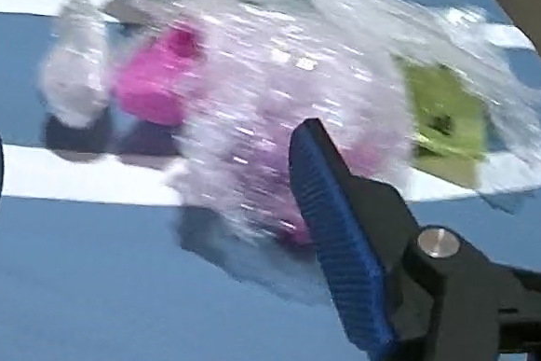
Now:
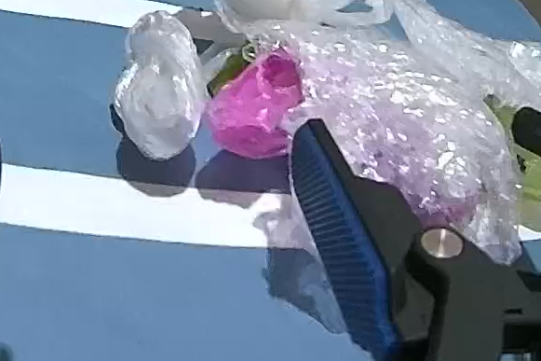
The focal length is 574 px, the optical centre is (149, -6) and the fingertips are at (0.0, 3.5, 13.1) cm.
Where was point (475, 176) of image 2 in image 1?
[359, 128]
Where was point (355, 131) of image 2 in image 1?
[241, 90]
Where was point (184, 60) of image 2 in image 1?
[95, 39]
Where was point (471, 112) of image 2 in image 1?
[355, 69]
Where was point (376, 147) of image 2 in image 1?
[263, 105]
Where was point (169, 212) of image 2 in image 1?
[92, 176]
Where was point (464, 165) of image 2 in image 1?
[343, 117]
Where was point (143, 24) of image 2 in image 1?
[65, 11]
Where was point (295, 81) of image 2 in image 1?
[194, 51]
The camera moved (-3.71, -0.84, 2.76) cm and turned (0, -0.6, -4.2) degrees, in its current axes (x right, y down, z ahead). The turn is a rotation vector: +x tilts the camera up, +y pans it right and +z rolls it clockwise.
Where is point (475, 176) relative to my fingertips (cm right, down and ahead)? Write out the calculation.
In image 1: (359, 128)
Lens distortion: too large to triangulate
Depth by eye ~ 16.0 cm
Right of the camera ~ 10.7 cm
Down from the camera ~ 6.0 cm
From the fingertips = (right, down, depth) - fingertips = (10.7, 6.0, 16.0) - (0.0, 3.5, 13.1) = (10.7, 2.5, 2.9) cm
If I closed now, would that point be between the fingertips? no
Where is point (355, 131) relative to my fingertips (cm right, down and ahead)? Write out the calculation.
In image 1: (241, 90)
Lens distortion: too large to triangulate
Depth by eye ~ 19.0 cm
Right of the camera ~ 7.3 cm
Down from the camera ~ 4.8 cm
From the fingertips = (right, down, depth) - fingertips = (7.3, 4.8, 19.0) - (0.0, 3.5, 13.1) = (7.3, 1.3, 5.9) cm
If I closed now, would that point be between the fingertips? no
